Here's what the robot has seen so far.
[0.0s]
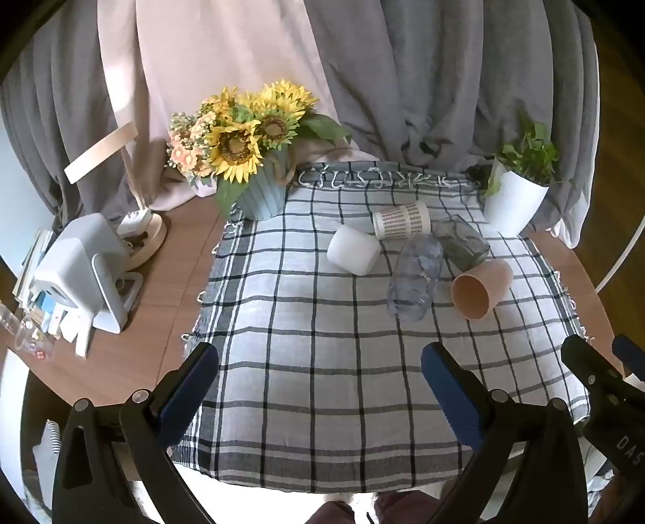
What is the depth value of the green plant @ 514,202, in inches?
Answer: roughly 15.0 inches
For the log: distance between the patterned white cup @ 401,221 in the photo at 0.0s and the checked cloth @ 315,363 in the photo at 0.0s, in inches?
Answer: roughly 10.8 inches
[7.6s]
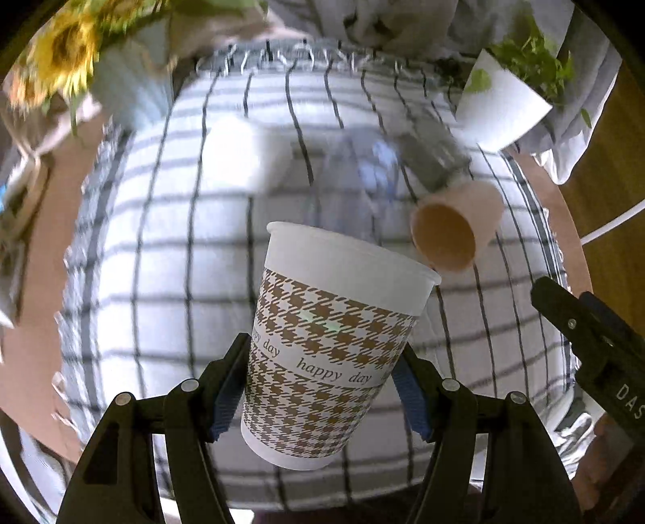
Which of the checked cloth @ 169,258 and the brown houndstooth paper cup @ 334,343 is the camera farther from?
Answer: the checked cloth
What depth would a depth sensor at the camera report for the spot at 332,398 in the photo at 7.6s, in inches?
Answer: roughly 2.8 inches
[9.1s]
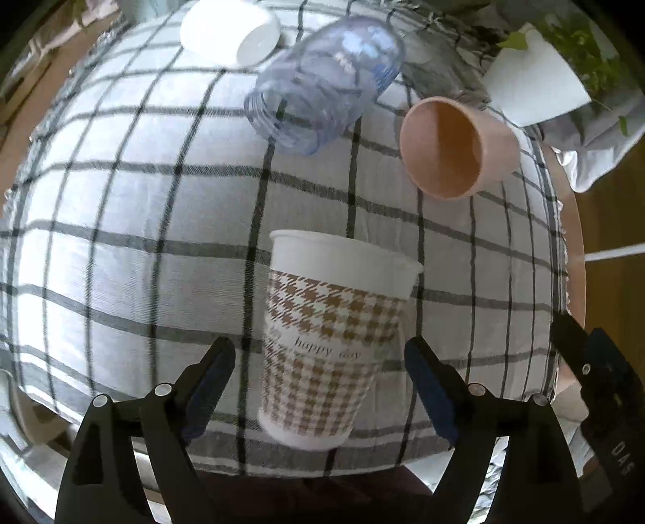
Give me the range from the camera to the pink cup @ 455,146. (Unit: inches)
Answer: roughly 5.9 inches
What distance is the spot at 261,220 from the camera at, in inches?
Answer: roughly 5.8 inches
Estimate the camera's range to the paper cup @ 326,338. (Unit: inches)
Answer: roughly 3.5 inches
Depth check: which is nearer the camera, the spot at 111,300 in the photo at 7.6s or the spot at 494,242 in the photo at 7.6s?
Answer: the spot at 111,300 in the photo at 7.6s
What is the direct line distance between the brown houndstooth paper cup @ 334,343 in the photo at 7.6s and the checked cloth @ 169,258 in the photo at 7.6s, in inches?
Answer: roughly 8.1 inches
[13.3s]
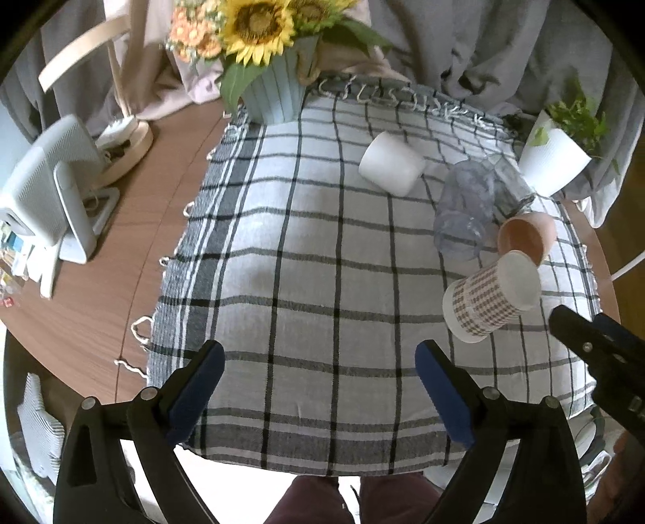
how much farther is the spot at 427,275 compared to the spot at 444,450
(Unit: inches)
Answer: roughly 3.1 inches
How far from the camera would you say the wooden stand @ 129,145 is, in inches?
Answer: roughly 12.3 inches
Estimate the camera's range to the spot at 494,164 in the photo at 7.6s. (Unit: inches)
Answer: roughly 12.1 inches
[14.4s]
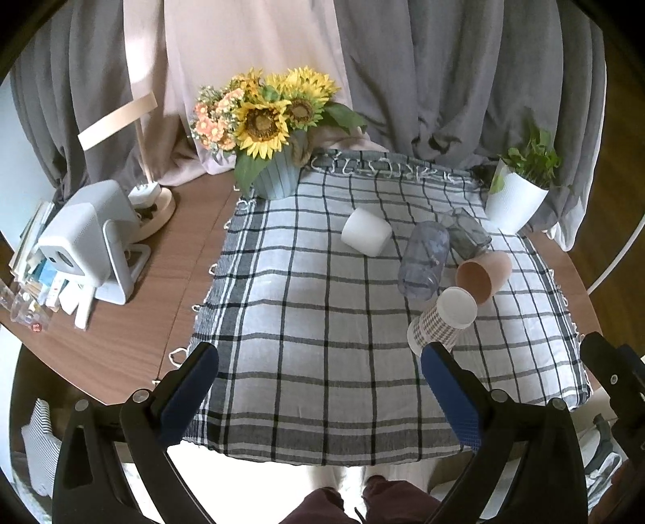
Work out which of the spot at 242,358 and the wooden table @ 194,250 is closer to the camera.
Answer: the spot at 242,358
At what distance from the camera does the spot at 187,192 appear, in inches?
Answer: roughly 21.9 inches
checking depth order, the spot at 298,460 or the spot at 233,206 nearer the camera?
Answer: the spot at 298,460
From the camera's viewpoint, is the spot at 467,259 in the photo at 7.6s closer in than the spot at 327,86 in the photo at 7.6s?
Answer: yes
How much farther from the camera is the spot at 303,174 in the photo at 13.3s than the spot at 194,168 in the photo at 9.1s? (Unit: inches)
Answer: 6.7 inches
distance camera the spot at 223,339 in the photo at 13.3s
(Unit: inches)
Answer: roughly 8.6 inches
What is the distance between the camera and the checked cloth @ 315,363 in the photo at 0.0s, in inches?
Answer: roughly 12.2 inches
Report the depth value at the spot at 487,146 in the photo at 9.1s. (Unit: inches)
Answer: roughly 4.4 inches
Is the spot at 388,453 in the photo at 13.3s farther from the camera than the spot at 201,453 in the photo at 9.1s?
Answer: yes
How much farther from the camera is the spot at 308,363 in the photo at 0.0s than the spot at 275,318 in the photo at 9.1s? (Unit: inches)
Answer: 8.4 inches
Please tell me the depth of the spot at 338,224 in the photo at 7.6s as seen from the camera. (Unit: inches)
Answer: roughly 6.7 inches
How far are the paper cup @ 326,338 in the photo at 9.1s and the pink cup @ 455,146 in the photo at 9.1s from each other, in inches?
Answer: roughly 6.7 inches
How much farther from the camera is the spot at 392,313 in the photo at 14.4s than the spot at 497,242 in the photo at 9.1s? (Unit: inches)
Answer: 6.2 inches
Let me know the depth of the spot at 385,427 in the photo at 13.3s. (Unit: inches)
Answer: roughly 7.5 inches
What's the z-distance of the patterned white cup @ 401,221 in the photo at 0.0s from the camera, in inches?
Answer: roughly 16.1 inches
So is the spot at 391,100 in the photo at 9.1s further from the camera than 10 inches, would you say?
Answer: no
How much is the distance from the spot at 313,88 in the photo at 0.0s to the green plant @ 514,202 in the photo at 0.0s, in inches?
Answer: roughly 18.9 inches
